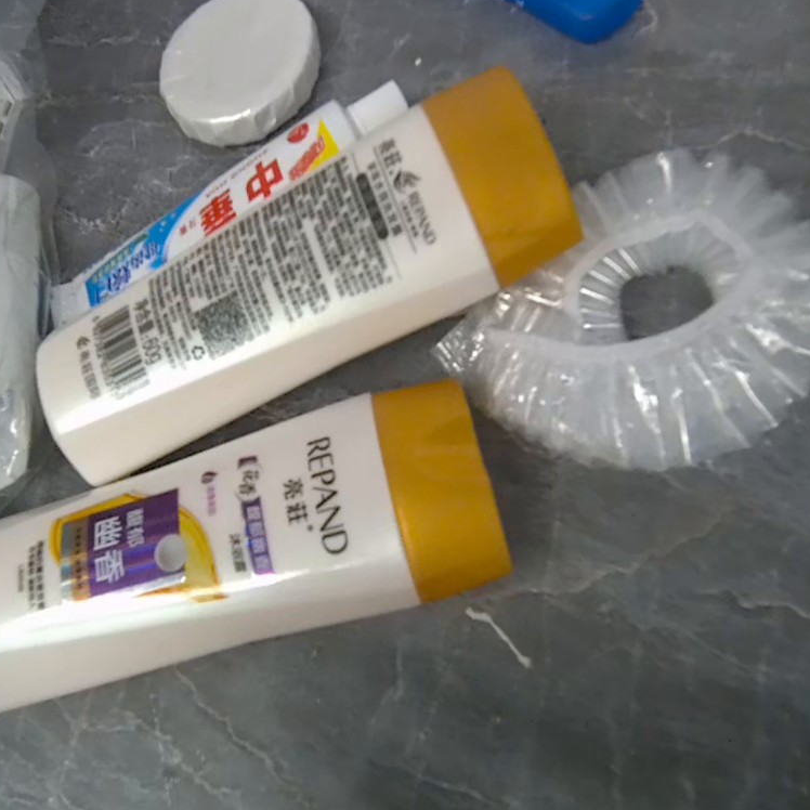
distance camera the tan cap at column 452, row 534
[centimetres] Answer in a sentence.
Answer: From where the picture was taken, the tan cap at column 452, row 534 is about 13.1 cm away.
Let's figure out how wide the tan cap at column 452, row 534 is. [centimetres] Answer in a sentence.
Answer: The real-world width of the tan cap at column 452, row 534 is close to 1.8 cm.
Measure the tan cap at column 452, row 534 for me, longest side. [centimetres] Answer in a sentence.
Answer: The length of the tan cap at column 452, row 534 is about 3.7 cm.
